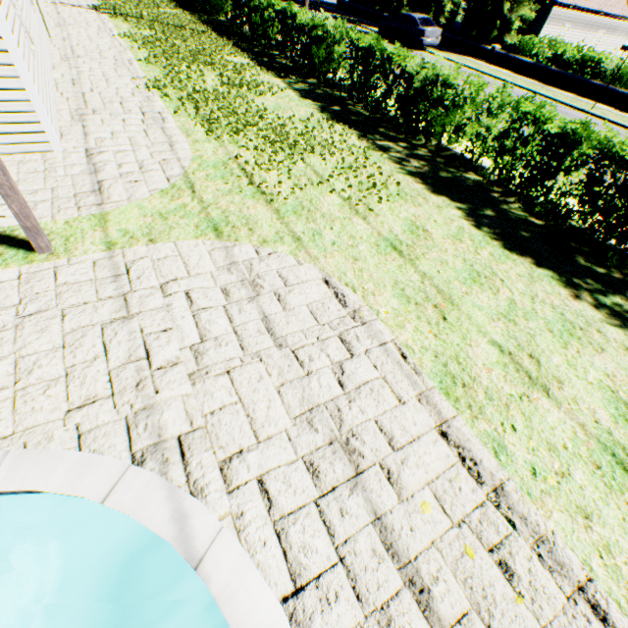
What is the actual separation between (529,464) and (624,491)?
3.18 ft

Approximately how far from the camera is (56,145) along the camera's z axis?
600cm

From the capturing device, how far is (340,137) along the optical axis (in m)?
8.65

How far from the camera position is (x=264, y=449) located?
9.77ft

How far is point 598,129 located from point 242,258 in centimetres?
1741

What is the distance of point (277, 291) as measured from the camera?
14.4 feet

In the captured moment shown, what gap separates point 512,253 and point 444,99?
5.56m

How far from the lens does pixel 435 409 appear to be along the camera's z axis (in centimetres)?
351

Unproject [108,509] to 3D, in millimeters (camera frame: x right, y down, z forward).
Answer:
(-2176, 2072, 3324)

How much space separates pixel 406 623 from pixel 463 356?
2772mm

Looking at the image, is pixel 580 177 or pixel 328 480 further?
pixel 580 177

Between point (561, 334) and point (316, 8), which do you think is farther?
point (316, 8)

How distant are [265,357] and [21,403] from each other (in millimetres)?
2325

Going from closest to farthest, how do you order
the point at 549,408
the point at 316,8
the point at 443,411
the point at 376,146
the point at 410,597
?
the point at 410,597
the point at 443,411
the point at 549,408
the point at 376,146
the point at 316,8

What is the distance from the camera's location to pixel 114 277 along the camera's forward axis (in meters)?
4.16

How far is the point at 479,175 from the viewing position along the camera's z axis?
25.7 ft

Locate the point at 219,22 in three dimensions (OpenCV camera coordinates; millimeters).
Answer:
(-5452, -16807, 18078)

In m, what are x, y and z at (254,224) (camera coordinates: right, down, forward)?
(-1.02, -1.54, 5.40)

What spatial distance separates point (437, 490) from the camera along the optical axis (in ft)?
9.68

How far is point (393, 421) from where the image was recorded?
335 cm

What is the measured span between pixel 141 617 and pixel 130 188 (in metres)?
6.51

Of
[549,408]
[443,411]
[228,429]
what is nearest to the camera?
[228,429]

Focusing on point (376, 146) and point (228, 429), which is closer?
point (228, 429)
